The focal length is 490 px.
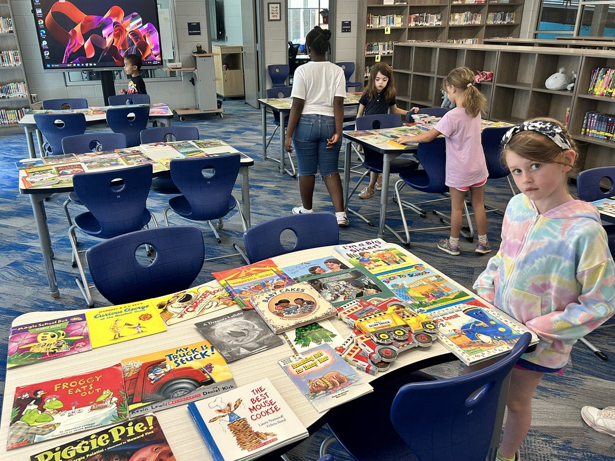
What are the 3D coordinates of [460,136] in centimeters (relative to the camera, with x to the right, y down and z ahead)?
(109, -67, 356)

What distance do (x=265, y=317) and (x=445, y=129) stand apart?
2453 mm

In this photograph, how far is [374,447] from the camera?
1547mm

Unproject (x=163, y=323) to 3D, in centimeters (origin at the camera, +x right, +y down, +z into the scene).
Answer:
(-47, 31, 161)

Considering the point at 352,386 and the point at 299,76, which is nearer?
the point at 352,386

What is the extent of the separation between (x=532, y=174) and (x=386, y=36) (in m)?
9.03

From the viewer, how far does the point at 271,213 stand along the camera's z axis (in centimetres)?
485

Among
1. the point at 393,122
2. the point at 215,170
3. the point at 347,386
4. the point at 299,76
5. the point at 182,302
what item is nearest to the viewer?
the point at 347,386

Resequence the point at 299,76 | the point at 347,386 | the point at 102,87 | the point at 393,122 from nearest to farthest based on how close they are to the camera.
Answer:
the point at 347,386 → the point at 299,76 → the point at 393,122 → the point at 102,87

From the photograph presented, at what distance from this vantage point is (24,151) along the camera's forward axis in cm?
712

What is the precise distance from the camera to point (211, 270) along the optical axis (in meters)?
3.69

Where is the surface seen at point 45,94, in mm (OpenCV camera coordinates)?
(-4548, -2360, 8496)

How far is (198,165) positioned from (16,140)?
6.15m

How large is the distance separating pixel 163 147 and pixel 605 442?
337 cm

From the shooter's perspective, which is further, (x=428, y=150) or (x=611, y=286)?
(x=428, y=150)

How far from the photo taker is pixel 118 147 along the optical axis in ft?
13.3

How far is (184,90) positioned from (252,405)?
908cm

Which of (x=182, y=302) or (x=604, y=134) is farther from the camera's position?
(x=604, y=134)

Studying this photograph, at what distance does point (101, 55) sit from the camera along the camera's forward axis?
8256 mm

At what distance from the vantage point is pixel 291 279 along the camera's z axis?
1.88 m

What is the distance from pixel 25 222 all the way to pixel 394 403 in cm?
451

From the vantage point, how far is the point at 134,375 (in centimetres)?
137

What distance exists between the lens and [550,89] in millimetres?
5649
